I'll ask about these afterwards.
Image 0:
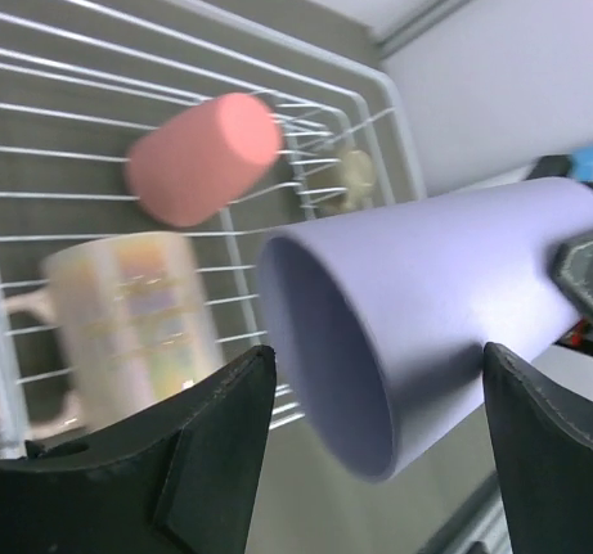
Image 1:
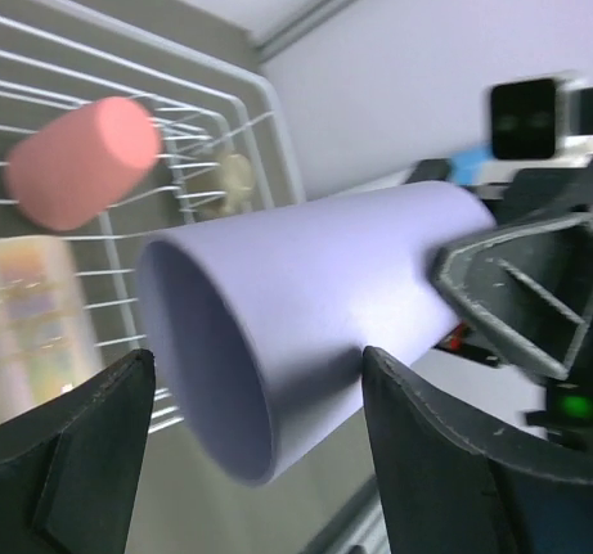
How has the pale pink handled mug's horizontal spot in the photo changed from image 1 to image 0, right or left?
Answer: right
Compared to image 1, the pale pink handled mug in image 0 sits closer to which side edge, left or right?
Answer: right
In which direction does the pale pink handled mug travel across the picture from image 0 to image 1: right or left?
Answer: left
